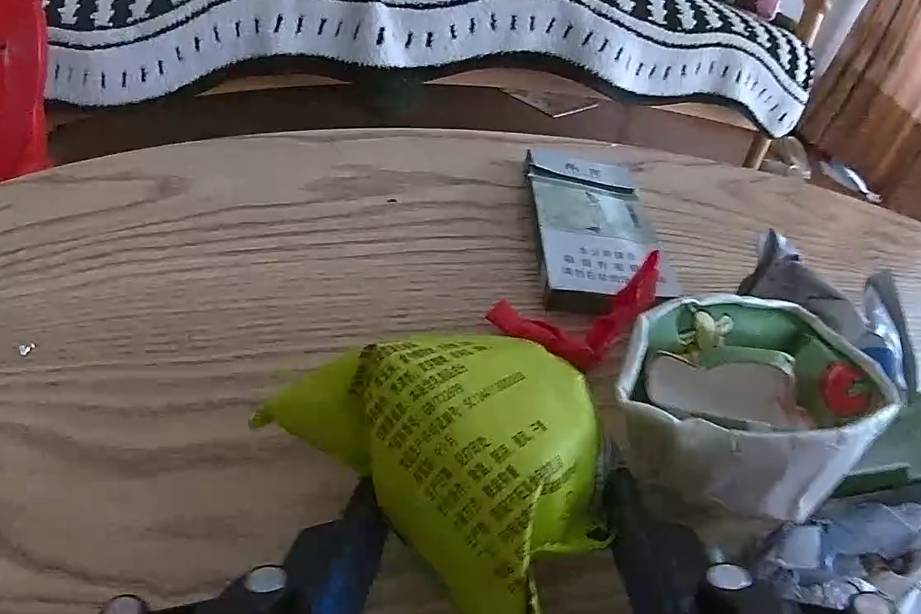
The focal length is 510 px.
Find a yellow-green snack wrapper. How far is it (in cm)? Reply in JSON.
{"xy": [473, 436], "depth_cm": 9.4}
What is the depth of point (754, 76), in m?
0.80
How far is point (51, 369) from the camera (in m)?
0.13
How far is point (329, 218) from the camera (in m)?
0.20
